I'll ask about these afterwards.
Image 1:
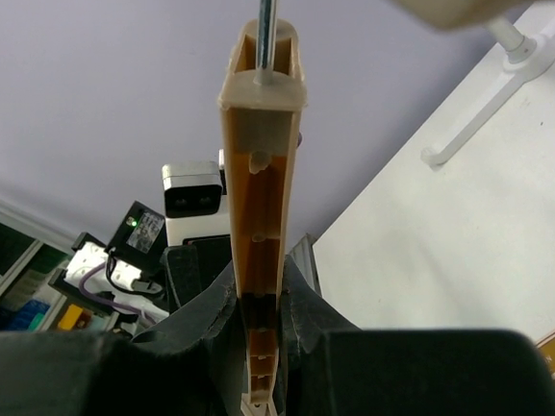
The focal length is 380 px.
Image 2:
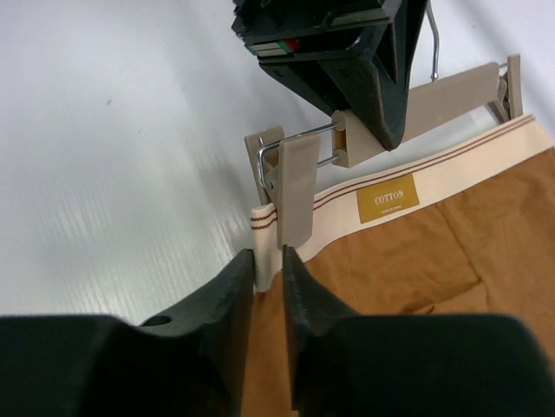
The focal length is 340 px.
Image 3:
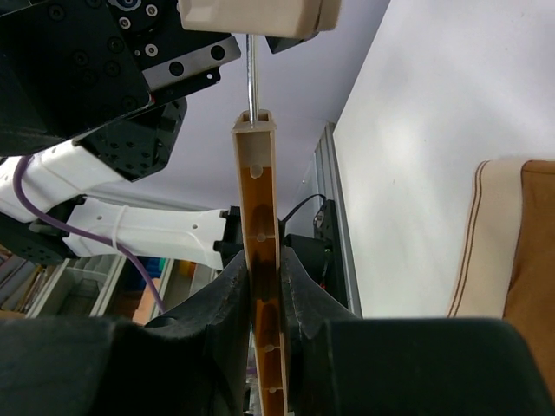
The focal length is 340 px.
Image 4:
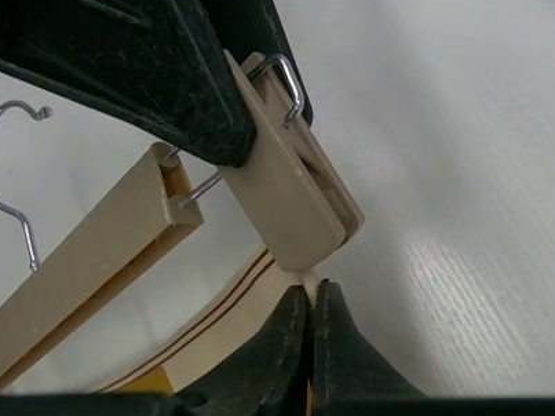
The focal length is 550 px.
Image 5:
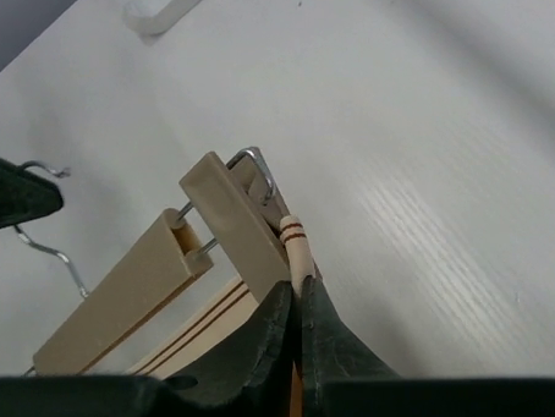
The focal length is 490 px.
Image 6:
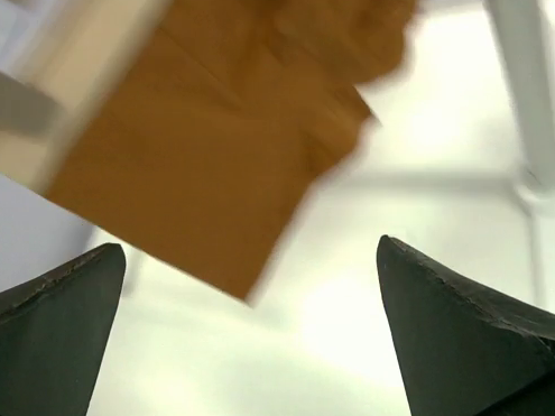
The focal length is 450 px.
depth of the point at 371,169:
49.1 centimetres.
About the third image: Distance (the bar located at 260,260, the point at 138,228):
34.7 centimetres.
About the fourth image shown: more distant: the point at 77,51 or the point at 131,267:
The point at 131,267.
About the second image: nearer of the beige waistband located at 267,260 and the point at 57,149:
The beige waistband located at 267,260.
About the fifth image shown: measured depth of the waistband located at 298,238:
15.8 centimetres.
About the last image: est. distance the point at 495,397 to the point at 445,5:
54.2 centimetres.
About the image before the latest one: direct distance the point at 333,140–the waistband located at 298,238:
19.4 centimetres.
